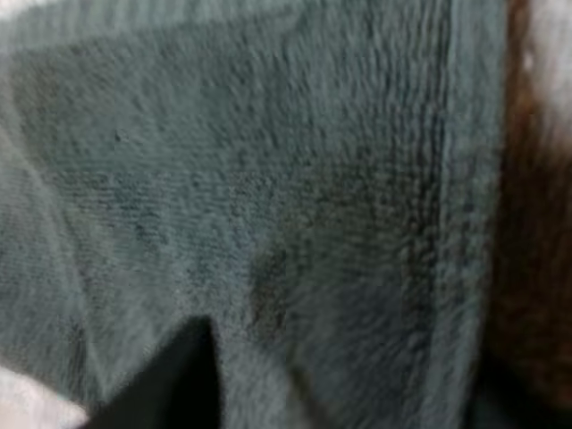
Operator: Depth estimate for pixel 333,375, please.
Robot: 133 mm
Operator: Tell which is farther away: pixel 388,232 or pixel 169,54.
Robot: Pixel 169,54
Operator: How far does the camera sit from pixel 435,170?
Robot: 100 mm
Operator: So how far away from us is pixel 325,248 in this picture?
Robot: 124 mm
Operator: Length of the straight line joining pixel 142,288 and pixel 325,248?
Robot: 80 mm
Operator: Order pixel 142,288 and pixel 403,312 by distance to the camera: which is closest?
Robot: Pixel 403,312
